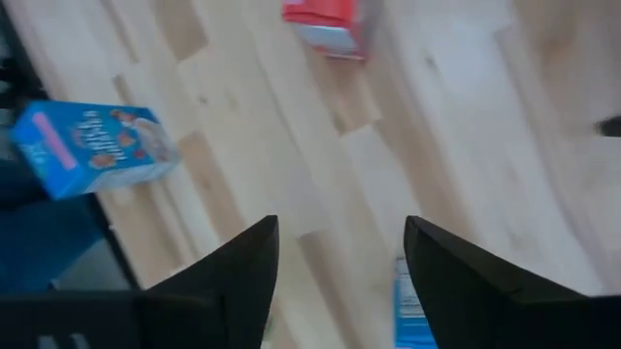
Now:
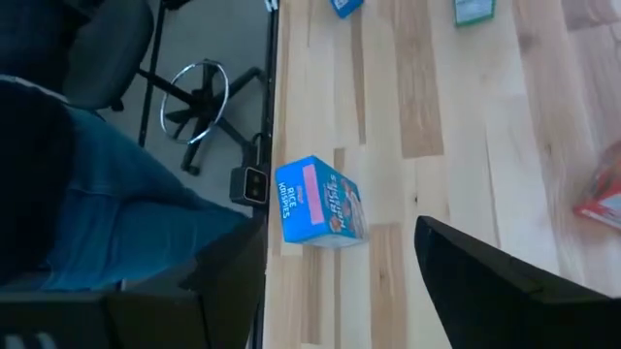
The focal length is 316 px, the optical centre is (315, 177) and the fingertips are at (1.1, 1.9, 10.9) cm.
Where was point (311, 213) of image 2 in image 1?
[63, 161]
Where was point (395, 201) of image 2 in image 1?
[187, 108]
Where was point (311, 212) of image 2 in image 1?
[62, 160]
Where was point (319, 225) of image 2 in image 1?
[75, 169]
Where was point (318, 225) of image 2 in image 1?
[74, 170]
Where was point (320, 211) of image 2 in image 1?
[69, 156]
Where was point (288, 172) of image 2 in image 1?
[21, 129]
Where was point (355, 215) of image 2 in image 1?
[149, 140]
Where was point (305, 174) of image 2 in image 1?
[37, 125]
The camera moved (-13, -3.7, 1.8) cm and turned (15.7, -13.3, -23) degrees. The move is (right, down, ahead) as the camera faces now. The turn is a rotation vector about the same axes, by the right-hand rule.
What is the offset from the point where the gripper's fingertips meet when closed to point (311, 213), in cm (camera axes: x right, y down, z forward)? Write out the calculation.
Same point in image 1: (63, 161)
Lens distortion: small
Corrected for the turn = (63, 161) rotated by (-15.7, 13.3, 23) degrees = (173, 172)
Disparity in x = 173 − 311 = -138 px
Pixels from centre = 173 − 315 = -142 px
Depth = (focal length × move right − pixels from centre × move ahead) ÷ disparity = (316 × (-13) − (-142) × 1.8) ÷ (-138) = (-4108 − (-255.6)) ÷ (-138) = -3852.4 ÷ (-138) = 27.9 cm
Right of the camera = (x − centre x) × depth ÷ focal length = (311 − 315) × 27.9 ÷ 316 = -0.4 cm
Down from the camera = (y − centre y) × depth ÷ focal length = (213 − 177) × 27.9 ÷ 316 = 3.2 cm
From the fingertips = (right, down, depth) − fingertips = (-0.4, 3.2, 27.9) − (1.1, 1.9, 10.9) = (-1.5, 1.3, 17.0) cm
Would closing now pinch that exact spot? no
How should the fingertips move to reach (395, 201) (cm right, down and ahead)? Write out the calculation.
Same point in image 1: (187, 108)
Lens distortion: small
Corrected for the turn = (187, 108) rotated by (-15.7, 13.3, 23) degrees = (285, 169)
Disparity in x = 285 − 395 = -110 px
Pixels from centre = 285 − 315 = -30 px
Depth = (focal length × move right − pixels from centre × move ahead) ÷ disparity = (316 × (-13) − (-30) × 1.8) ÷ (-110) = (-4108 − (-54)) ÷ (-110) = -4054 ÷ (-110) = 36.9 cm
Right of the camera = (x − centre x) × depth ÷ focal length = (395 − 315) × 36.9 ÷ 316 = 9.3 cm
Down from the camera = (y − centre y) × depth ÷ focal length = (201 − 177) × 36.9 ÷ 316 = 2.8 cm
From the fingertips = (right, down, depth) − fingertips = (9.3, 2.8, 36.9) − (1.1, 1.9, 10.9) = (8.2, 0.9, 26.0) cm
Would closing now pinch that exact spot? no
